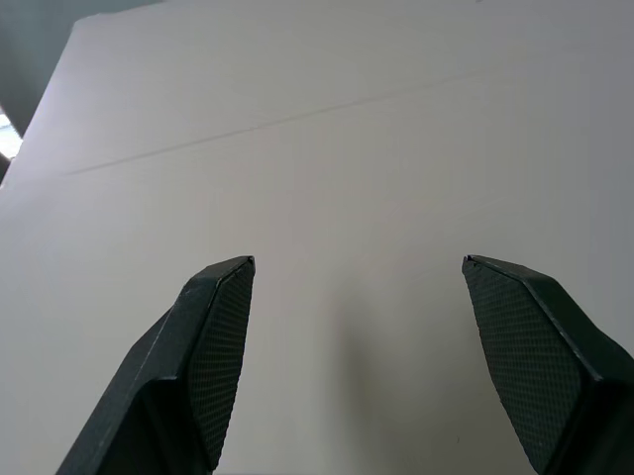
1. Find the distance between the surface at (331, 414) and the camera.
About 14.3cm from the camera.
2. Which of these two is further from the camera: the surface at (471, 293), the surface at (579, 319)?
I think the surface at (471, 293).
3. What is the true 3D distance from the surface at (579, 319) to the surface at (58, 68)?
My estimate is 55.4cm.
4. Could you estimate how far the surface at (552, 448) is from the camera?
It's roughly 6.5cm from the lens.
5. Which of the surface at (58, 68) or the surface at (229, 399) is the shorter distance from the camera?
The surface at (229, 399).
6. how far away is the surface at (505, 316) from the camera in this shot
Around 8.0cm.
